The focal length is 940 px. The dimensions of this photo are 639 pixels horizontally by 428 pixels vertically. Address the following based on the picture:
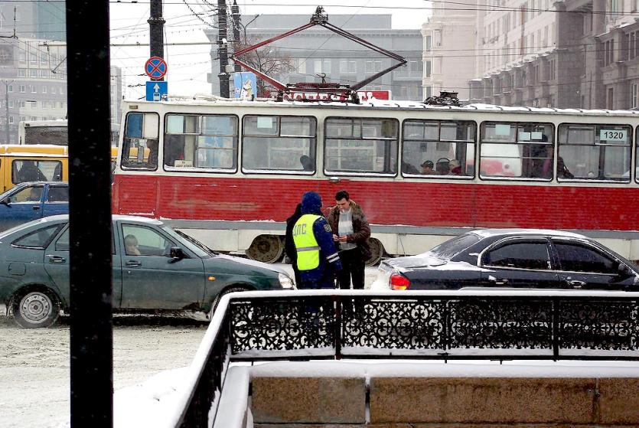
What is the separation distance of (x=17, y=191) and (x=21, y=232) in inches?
310

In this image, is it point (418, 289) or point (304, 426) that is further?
point (418, 289)

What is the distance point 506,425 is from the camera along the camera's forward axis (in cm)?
704

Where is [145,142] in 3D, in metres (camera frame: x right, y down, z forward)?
(-3.14, -1.30, 17.00)

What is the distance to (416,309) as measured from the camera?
7320 millimetres

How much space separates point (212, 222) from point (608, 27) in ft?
134

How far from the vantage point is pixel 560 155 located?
55.6 ft

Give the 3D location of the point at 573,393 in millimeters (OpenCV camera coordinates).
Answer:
(1912, 1347, 7102)

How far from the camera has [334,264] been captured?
31.6 ft

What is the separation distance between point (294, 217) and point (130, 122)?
7845 mm

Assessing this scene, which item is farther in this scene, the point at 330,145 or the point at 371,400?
the point at 330,145

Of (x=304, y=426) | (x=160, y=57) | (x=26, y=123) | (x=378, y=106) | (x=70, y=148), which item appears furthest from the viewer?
(x=26, y=123)

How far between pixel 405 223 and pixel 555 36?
161 ft

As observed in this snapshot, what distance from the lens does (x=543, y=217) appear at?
1720 centimetres

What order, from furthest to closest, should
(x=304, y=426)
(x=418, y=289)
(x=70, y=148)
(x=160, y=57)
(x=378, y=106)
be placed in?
(x=160, y=57), (x=378, y=106), (x=418, y=289), (x=304, y=426), (x=70, y=148)

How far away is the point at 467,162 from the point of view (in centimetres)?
1705

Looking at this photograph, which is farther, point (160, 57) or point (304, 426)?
point (160, 57)

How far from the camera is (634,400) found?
7.16 meters

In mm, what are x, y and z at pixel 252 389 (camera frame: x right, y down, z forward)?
(-491, 1277, 6879)

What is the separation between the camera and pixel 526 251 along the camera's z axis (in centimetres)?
996

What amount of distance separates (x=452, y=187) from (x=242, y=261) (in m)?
6.69

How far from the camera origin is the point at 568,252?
10023 millimetres

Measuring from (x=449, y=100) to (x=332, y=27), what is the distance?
2731 millimetres
